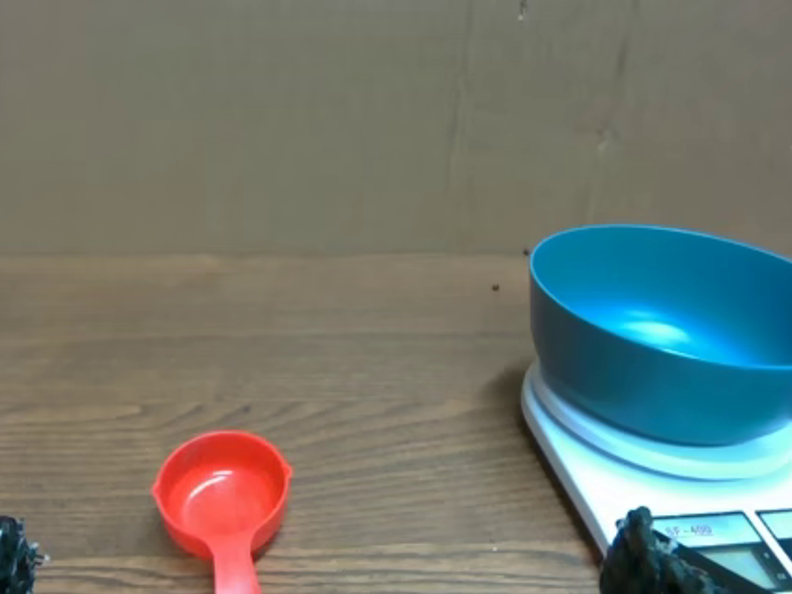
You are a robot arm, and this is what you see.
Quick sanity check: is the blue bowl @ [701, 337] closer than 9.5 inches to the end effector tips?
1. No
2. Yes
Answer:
1.
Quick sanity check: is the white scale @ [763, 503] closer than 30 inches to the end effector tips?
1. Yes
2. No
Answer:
1.
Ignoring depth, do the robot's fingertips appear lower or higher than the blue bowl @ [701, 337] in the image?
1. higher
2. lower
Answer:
2.
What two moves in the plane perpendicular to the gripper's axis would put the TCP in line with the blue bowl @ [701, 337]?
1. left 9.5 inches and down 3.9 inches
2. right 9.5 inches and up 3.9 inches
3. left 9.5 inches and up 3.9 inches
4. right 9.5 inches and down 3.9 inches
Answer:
4.
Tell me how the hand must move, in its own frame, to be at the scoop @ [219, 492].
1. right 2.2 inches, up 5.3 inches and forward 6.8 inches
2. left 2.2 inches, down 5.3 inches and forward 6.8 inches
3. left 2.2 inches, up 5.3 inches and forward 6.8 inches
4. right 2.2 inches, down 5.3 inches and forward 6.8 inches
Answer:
2.
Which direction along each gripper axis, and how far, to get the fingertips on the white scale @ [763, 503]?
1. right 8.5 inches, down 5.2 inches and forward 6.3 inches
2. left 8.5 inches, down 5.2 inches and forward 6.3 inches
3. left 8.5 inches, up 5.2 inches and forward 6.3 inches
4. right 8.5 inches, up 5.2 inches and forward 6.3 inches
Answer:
1.
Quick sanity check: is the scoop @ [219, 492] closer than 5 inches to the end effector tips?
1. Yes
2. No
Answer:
2.
